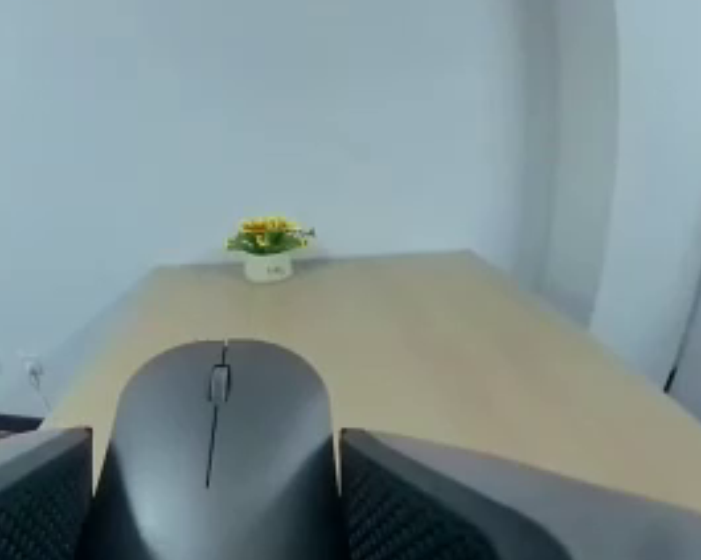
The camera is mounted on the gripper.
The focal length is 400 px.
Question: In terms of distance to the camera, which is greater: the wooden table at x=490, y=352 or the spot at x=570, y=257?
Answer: My answer is the spot at x=570, y=257.

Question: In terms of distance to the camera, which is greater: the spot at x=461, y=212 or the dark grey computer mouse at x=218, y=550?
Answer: My answer is the spot at x=461, y=212.

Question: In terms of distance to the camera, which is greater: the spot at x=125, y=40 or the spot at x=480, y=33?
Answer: My answer is the spot at x=480, y=33.

